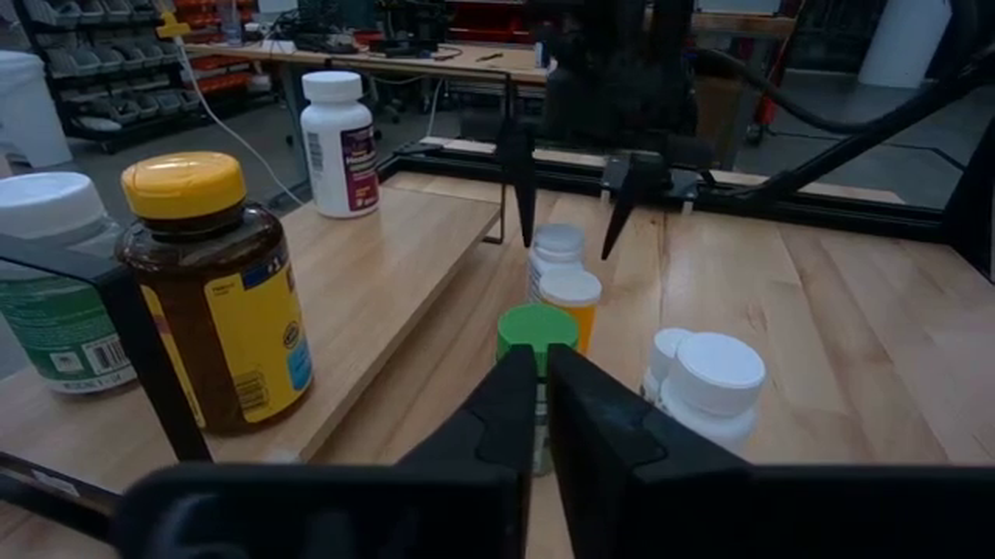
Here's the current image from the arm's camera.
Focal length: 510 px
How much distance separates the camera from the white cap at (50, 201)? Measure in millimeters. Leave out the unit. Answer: 239
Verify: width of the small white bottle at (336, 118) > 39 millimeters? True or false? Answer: true
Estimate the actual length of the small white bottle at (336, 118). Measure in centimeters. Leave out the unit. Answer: 13.1
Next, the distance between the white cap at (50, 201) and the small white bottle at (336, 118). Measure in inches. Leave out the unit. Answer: 9.6
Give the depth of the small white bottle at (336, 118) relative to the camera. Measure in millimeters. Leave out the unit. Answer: 445
